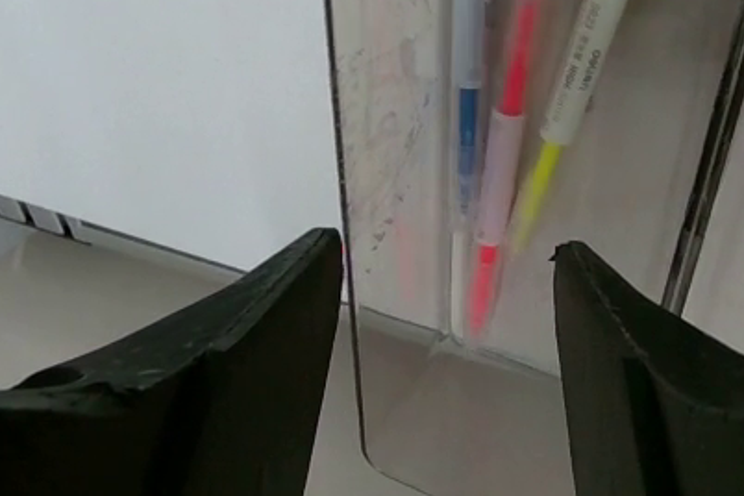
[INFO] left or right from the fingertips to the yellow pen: right
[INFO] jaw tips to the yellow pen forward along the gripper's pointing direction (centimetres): 6.4
